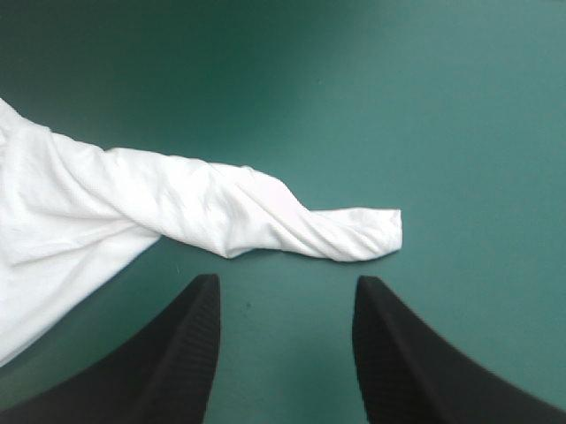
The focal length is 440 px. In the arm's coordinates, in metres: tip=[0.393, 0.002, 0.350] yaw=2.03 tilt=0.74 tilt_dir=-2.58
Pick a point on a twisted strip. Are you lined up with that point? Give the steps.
Twisted strip: pixel (354, 231)
Where the gripper would land if lowered straight down: (309, 344)
Gap right in the image: about 0.041 m
Gap up in the image: about 0.095 m
Image right, in the arm's axes = (cos(yaw), sin(yaw)) = (cos(2.03), sin(2.03)) = (-0.443, 0.896)
Image up, in the arm's axes = (-sin(yaw), cos(yaw)) = (-0.896, -0.443)
Move = gap right * image right + gap up * image up = 0.041 * (-0.443, 0.896) + 0.095 * (-0.896, -0.443) = (-0.103, -0.005) m
Target = tip + move = (0.393, 0.002) + (-0.103, -0.005) = (0.290, -0.003) m
Distance to move = sqrt((-0.103)^2 + (-0.005)^2) = 0.103 m
Lined up (within 0.02 m)? 0.103 >= 0.02, so no
